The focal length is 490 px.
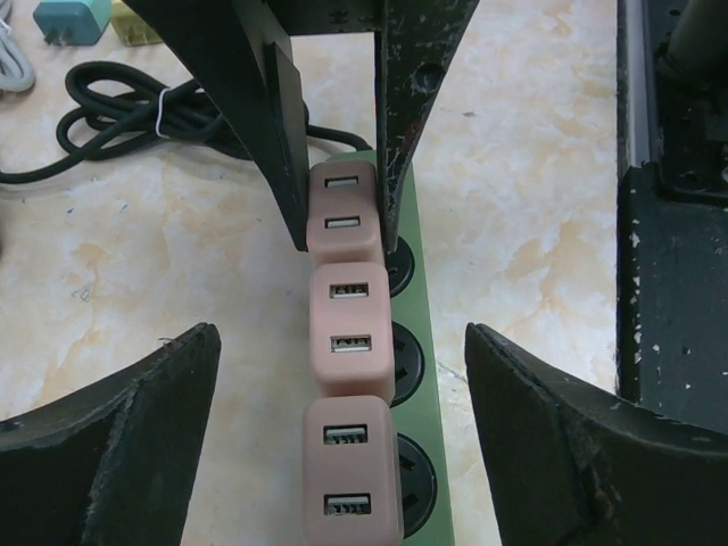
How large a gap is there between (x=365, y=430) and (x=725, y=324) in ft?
0.612

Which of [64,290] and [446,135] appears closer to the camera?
[64,290]

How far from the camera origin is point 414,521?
164 mm

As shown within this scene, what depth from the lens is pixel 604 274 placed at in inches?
9.71

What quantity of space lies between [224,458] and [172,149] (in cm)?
19.5

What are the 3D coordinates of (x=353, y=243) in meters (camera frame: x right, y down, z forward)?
(-0.004, -0.010, 0.167)

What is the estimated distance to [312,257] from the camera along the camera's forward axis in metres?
0.171

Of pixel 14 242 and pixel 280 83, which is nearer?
pixel 280 83

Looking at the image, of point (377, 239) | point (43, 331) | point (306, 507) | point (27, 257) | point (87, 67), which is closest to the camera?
point (306, 507)

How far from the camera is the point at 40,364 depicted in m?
0.236

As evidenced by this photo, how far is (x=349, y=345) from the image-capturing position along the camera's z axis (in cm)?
15.2

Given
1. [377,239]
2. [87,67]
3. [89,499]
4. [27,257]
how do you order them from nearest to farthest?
[89,499]
[377,239]
[27,257]
[87,67]

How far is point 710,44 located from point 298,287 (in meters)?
0.255

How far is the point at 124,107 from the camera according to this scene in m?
0.292

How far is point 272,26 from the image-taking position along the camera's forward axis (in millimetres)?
140

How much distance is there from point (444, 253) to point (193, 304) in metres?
0.132

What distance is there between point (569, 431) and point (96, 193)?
0.296 m

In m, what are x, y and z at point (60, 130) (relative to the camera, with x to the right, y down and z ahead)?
(-0.194, -0.091, 0.303)

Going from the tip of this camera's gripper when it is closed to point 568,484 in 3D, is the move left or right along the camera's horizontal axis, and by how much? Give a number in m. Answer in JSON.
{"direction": "right", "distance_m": 0.041}

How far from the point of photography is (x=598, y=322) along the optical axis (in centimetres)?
23.4

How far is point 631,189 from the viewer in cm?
26.8

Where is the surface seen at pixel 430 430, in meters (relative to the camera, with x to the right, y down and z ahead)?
(0.024, 0.058, 0.184)

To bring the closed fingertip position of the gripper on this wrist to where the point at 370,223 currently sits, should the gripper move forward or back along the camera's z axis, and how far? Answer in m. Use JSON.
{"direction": "forward", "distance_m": 0.021}

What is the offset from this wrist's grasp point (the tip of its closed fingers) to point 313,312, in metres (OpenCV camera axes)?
(-0.009, -0.007, 0.008)

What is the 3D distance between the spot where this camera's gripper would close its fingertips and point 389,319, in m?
0.017

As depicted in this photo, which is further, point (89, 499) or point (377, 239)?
point (377, 239)

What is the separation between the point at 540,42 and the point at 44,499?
368mm
